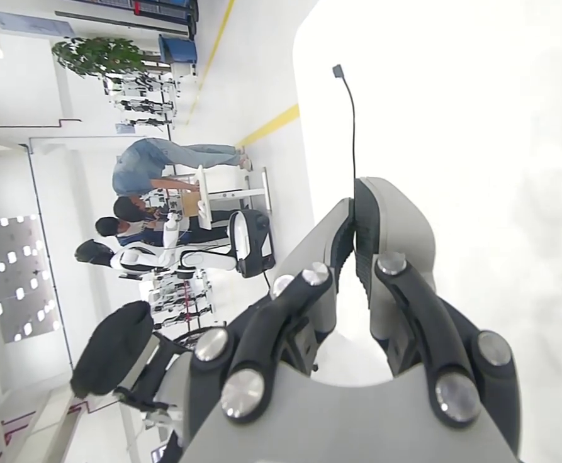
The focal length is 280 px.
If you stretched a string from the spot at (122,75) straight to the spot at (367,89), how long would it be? 5.911m
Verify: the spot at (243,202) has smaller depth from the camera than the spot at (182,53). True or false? true
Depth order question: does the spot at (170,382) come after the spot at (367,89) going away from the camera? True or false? false
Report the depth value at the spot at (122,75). 5.084m
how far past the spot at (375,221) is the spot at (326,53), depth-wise 0.316m
